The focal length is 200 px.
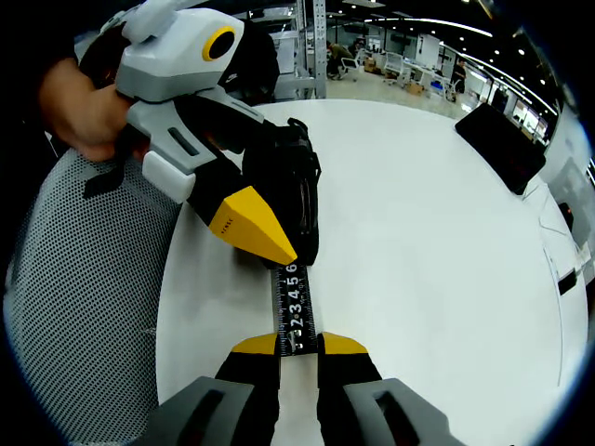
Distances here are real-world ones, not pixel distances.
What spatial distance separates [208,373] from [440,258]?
0.22 meters

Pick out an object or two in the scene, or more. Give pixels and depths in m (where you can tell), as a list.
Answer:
- blade [293, 297]: 0.120 m
- case [290, 186]: 0.108 m
- mesh chair [85, 308]

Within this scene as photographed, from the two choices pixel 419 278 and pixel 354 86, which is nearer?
pixel 419 278

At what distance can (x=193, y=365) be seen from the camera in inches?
4.46

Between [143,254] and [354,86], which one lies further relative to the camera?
[354,86]

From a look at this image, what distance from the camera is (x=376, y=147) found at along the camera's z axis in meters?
0.25

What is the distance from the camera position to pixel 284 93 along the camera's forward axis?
86.7cm

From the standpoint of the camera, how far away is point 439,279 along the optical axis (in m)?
0.14

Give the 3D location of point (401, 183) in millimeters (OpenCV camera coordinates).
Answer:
(120, -62, 205)

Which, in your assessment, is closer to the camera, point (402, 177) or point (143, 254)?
point (143, 254)

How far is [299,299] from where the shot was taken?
119 mm

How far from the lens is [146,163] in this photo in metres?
0.08

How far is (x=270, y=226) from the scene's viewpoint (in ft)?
0.34

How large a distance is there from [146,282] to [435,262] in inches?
11.54

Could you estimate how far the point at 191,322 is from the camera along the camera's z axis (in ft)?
0.43

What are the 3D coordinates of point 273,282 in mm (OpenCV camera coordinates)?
(-20, 37, 151)

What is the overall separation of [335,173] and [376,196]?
0.05 m

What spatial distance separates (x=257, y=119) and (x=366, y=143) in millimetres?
170
